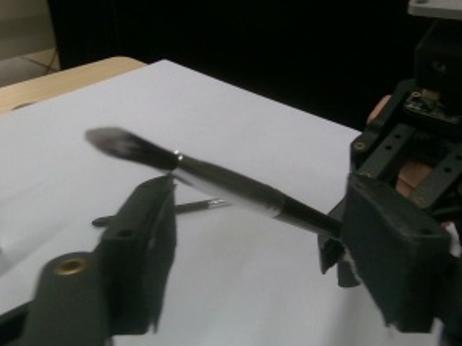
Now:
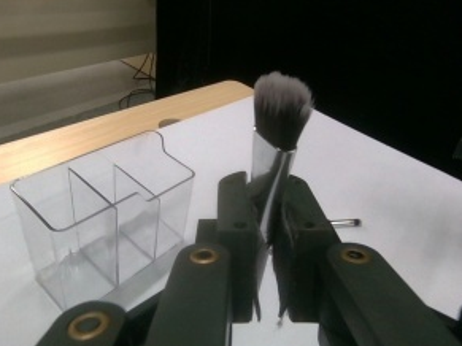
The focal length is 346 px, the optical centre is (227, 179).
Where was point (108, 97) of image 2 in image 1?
hidden
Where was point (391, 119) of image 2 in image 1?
[311, 88]
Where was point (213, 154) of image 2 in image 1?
[73, 136]
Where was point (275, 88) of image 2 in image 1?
moved
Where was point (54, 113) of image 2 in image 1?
out of view
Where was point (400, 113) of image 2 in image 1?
[319, 80]
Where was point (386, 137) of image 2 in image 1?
[309, 107]
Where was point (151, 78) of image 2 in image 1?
hidden
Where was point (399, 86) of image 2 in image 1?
[314, 52]
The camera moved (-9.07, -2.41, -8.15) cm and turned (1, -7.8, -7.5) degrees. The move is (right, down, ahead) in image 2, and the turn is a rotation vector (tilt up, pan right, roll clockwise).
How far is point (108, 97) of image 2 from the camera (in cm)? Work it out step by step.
Same point in image 1: hidden, so can't triangulate
Estimated depth ≈ 190.9 cm
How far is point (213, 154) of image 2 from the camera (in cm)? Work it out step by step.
Same point in image 1: (73, 136)
Lens distortion: small
Corrected for the turn = (73, 136) rotated by (-1, 7.8, 7.5) degrees = (133, 128)
Shift in x = 133 - 213 = -80 px
Pixels from centre = 133 - 227 = -94 px
Depth = (focal length * move right - pixels from centre * move ahead) / shift = (346 * (-9.07) - (-94) * (-8.15)) / (-80) = (-3138.22 - 766.1) / (-80) = -3904.32 / (-80) = 48.8 cm
